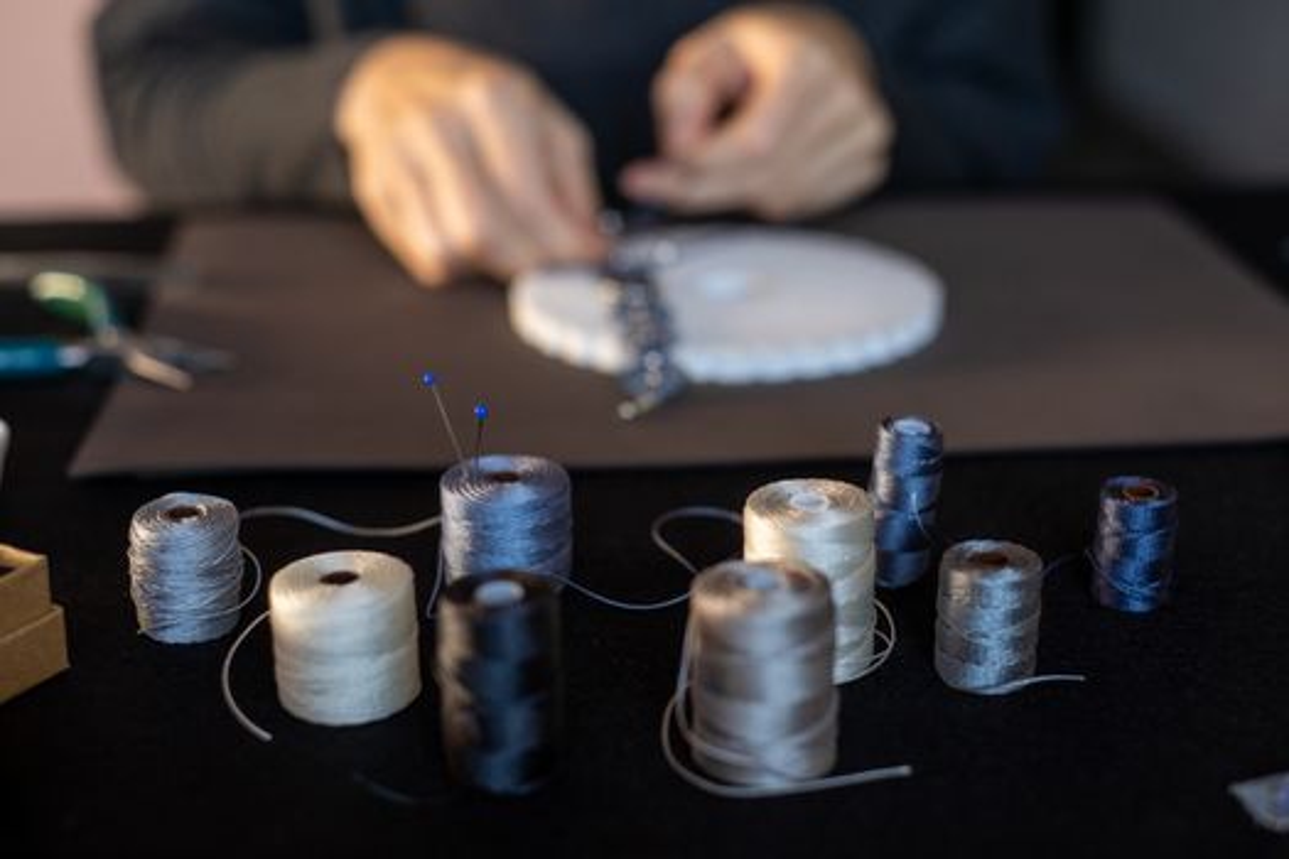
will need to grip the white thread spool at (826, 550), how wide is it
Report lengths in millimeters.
I'd say 29 millimeters.
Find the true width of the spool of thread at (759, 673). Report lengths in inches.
1.3 inches or so.
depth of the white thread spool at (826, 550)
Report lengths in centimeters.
56.2 centimeters or so.
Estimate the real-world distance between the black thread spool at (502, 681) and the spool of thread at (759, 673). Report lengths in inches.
Roughly 2.2 inches in a straight line.
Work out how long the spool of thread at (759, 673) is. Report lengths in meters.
About 0.047 meters, I think.
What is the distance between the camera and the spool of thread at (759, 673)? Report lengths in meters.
It's about 0.522 meters away.
